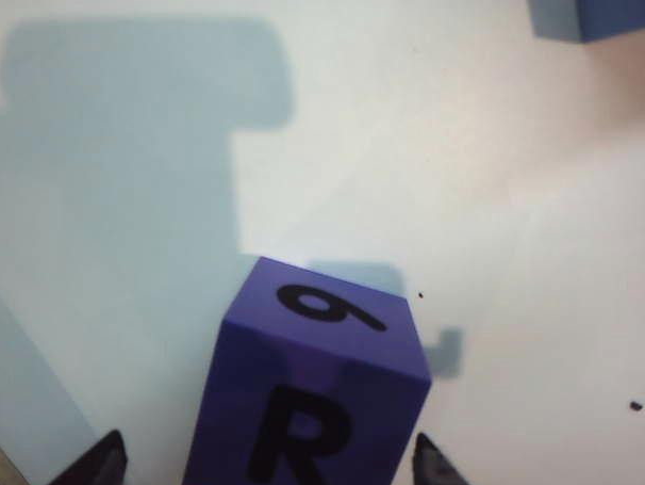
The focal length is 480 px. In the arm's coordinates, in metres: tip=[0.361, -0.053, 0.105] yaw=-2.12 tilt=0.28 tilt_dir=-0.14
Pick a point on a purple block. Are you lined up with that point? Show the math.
Purple block: at (317, 386)
Where the gripper would land: (284, 396)
Error right in the picture ≈ 0.007 m
Error up in the picture ≈ 0.003 m
Picture right, in the arm's axes = (cos(yaw), sin(yaw)) = (cos(-2.12), sin(-2.12)) = (-0.522, -0.853)
Picture up, in the arm's axes = (-sin(yaw), cos(yaw)) = (0.853, -0.522)
Move = error right × picture right + error up × picture up = 0.007 × (-0.522, -0.853) + 0.003 × (0.853, -0.522) = (-0.001, -0.008) m
New position = tip + move = (0.361, -0.053) + (-0.001, -0.008) = (0.360, -0.061) m
Length of the move = √((-0.001)² + (-0.008)²) = 0.008 m
Lined up (within 0.02 m)? 0.008 < 0.02, so yes
